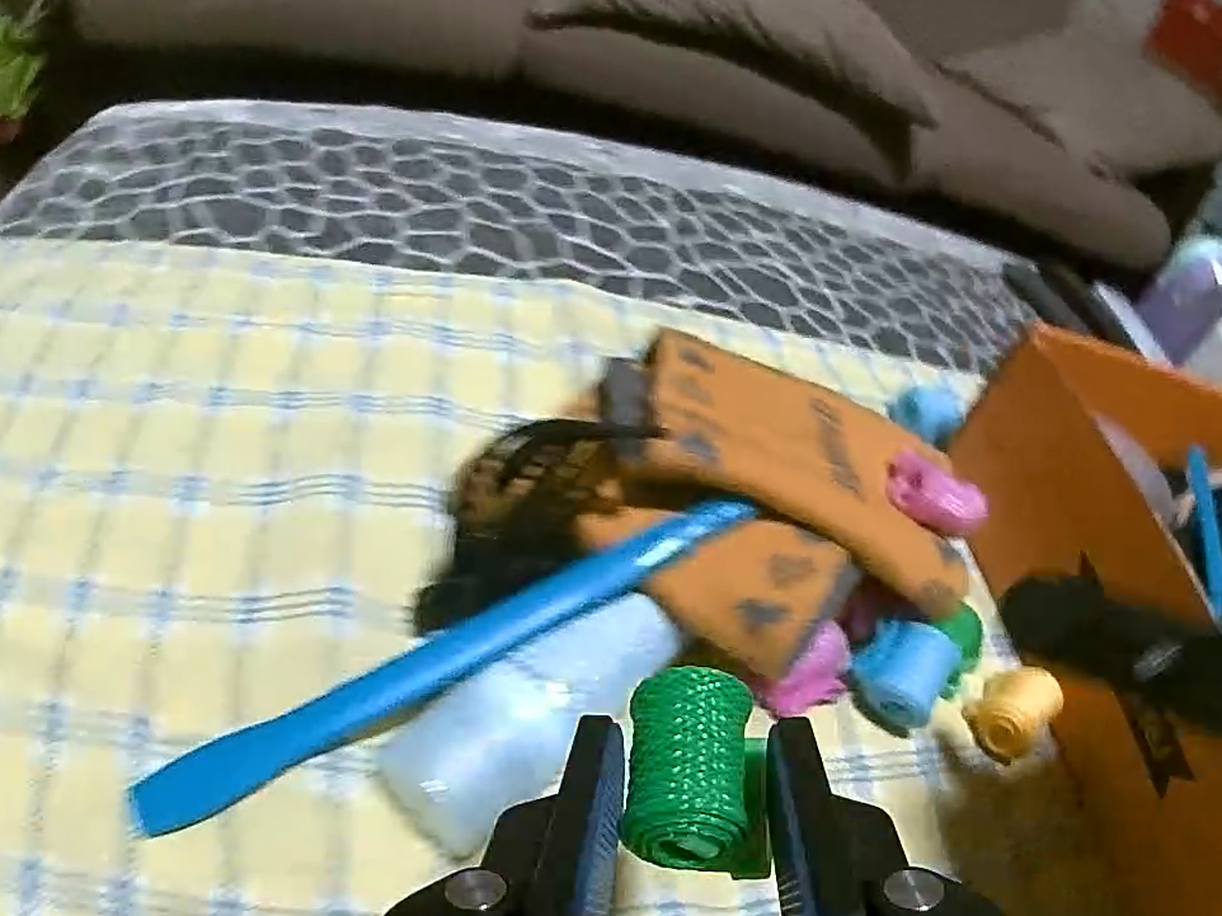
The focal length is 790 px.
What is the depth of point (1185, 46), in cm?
155.0
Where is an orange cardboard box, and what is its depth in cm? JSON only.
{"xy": [1216, 854], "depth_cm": 20.5}
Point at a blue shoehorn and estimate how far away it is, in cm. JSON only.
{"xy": [206, 779], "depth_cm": 16.4}
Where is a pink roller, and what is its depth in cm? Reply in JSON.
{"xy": [926, 493], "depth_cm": 26.1}
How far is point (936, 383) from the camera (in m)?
0.436
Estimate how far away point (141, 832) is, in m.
0.153
